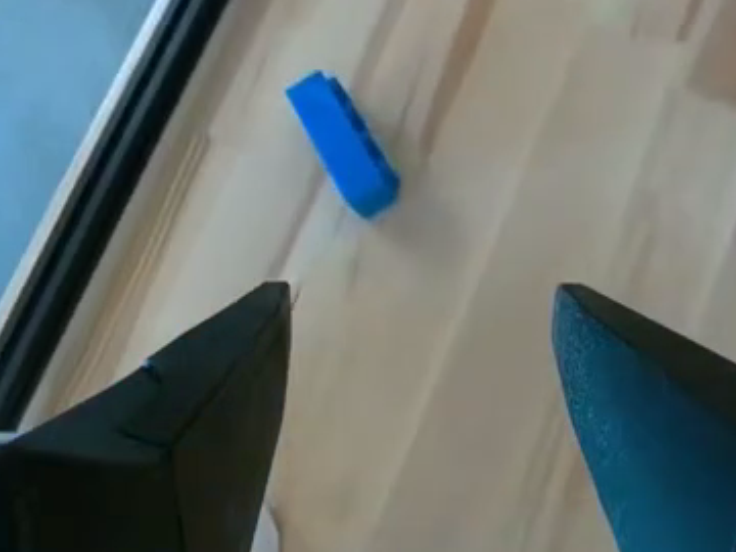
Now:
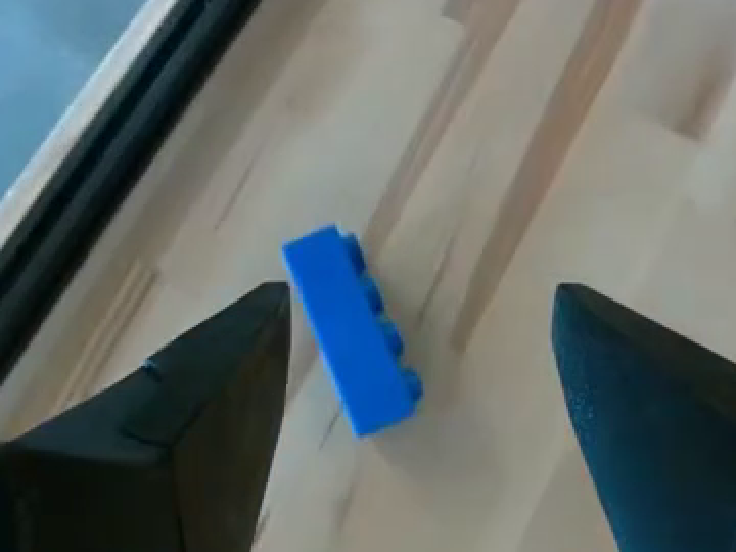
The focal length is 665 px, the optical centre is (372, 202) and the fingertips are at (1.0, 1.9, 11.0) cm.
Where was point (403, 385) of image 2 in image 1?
[384, 180]
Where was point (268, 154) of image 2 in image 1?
[277, 44]
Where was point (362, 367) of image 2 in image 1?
[353, 171]
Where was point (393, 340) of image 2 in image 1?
[373, 149]
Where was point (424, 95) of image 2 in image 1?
out of view
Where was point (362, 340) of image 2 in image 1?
[351, 152]
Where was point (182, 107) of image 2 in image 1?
[212, 27]
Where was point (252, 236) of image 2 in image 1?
[272, 105]
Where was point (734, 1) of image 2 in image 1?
out of view
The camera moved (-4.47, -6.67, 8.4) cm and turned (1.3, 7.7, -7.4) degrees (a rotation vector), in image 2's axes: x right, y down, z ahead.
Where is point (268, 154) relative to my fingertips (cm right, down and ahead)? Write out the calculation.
Match in image 1: (277, 44)
Lens distortion: small
Without the rotation = (277, 44) rotated by (-1.3, -7.7, 7.4) degrees = (205, 39)
Shift in y = 39 - 154 = -115 px
Pixels from centre = 39 - 202 = -163 px
Depth = (focal length * move down - pixels from centre * move ahead) / shift = (665 * (-6.67) - (-163) * 8.4) / (-115) = (-4435.55 - (-1369.2)) / (-115) = -3066.35 / (-115) = 26.7 cm
Right of the camera = (x - centre x) * depth / focal length = (268 - 372) * 26.7 / 665 = -4.2 cm
Down from the camera = (y - centre y) * depth / focal length = (154 - 202) * 26.7 / 665 = -1.9 cm
Offset = (right, down, depth) - fingertips = (-4.2, -1.9, 26.7) - (1.0, 1.9, 11.0) = (-5.2, -3.8, 15.7) cm
Would the fingertips close on that exact spot? no
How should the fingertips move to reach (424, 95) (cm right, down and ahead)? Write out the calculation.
Match in image 1: out of view, so can't triangulate
Estimated depth ~ 26.2 cm
Right of the camera = (x - centre x) * depth / focal length = (424 - 372) * 26.2 / 665 = 2.0 cm
Down from the camera = (y - centre y) * depth / focal length = (95 - 202) * 26.2 / 665 = -4.2 cm
Offset = (right, down, depth) - fingertips = (2.0, -4.2, 26.2) - (1.0, 1.9, 11.0) = (1.0, -6.1, 15.2) cm
Would the fingertips close on that exact spot? no
